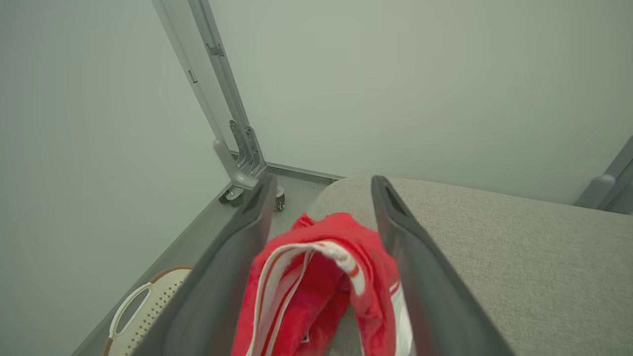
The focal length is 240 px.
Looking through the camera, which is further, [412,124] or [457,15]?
[412,124]

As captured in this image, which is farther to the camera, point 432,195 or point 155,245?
point 155,245

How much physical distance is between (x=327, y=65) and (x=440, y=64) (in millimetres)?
256

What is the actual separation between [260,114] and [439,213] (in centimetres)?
64.0

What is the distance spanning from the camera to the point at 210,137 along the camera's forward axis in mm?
743

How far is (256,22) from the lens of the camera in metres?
0.604

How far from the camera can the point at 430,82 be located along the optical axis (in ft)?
1.695

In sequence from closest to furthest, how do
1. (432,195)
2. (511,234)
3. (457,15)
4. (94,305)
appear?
(511,234) → (432,195) → (457,15) → (94,305)

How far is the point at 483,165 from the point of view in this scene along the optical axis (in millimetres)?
573

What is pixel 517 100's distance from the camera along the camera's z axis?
0.464 m

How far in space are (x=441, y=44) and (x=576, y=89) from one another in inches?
9.91

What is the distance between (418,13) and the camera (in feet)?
1.481

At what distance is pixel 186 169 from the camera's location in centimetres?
68.7

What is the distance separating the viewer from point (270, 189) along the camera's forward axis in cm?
9.7

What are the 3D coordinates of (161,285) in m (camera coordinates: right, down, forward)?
(-0.373, 0.278, 0.569)

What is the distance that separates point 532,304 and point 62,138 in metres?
0.743

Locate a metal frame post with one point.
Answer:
[236,127]

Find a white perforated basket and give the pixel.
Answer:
[144,306]

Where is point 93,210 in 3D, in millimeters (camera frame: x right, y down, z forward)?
(-477, 86, 497)
